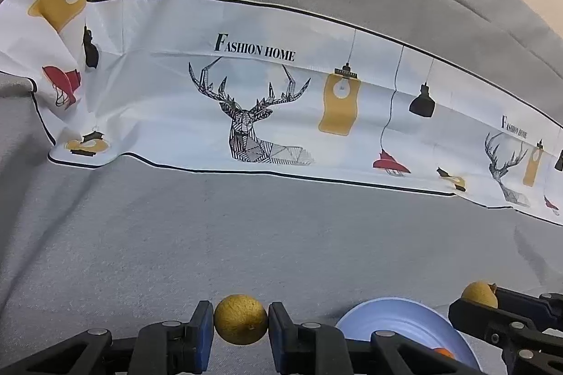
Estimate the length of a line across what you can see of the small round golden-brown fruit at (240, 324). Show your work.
True size ≈ 2.3 cm
Endpoints: (240, 294), (240, 345)
Size in pixels = 345 - 294 = 51 px
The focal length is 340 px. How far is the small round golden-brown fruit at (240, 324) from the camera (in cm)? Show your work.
Distance from the camera = focal length * true size / size in pixels = 340 * 2.3 / 51 = 15.3 cm
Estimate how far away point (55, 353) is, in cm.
7.8
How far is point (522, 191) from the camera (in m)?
0.644
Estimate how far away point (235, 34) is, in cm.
44.1
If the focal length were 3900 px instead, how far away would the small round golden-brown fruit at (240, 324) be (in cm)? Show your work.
Distance from the camera = focal length * true size / size in pixels = 3900 * 2.3 / 51 = 175.9 cm
